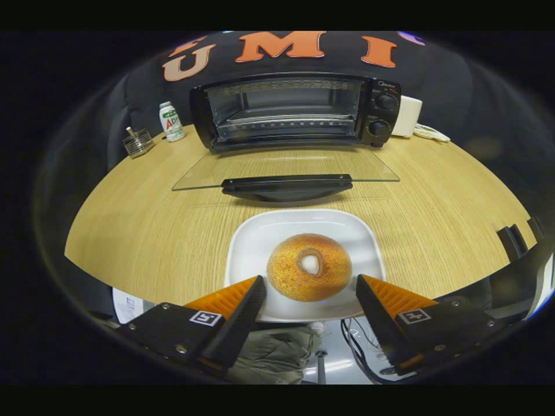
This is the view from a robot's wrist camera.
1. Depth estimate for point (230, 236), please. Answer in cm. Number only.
22.9
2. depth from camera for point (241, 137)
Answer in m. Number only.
0.358
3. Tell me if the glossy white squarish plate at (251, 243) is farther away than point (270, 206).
No.
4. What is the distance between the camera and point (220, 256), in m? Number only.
0.208
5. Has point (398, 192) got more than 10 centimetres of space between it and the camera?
Yes.
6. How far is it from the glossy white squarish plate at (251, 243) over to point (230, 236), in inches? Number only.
1.5
